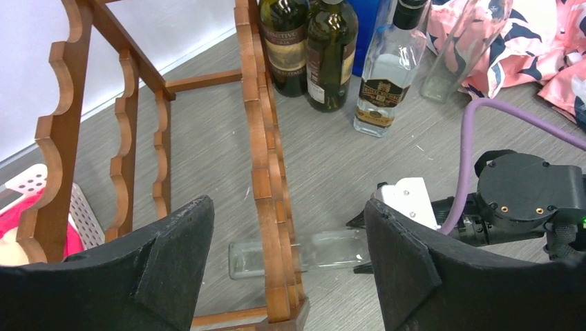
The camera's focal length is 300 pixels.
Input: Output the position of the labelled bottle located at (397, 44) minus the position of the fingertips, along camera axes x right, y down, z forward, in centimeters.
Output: [12.7, -16.4, 20.2]
